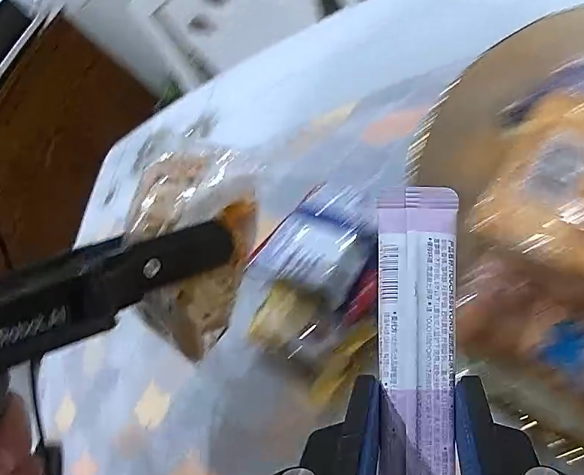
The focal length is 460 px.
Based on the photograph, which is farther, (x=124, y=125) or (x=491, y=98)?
(x=124, y=125)

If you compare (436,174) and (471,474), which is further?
(436,174)

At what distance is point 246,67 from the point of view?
621 millimetres

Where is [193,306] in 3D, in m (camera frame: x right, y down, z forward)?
(-0.044, 0.029, 0.197)

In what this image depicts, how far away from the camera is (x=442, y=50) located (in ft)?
1.293

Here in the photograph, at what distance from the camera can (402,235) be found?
108 mm

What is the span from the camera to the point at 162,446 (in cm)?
36.5

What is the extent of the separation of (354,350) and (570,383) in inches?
6.05

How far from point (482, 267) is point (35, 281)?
0.531ft

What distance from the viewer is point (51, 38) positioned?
1.552 metres

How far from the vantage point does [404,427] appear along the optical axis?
0.096m

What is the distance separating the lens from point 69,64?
161.7cm

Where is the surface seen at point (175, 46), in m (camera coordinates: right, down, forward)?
(-0.233, -0.352, 0.803)

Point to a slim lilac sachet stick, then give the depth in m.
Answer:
(417,402), 0.097 m

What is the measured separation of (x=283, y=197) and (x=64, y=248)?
4.380ft

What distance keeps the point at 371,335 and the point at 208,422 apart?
0.529 feet

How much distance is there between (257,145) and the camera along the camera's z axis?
49.4cm

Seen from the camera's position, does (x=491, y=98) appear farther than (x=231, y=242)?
Yes
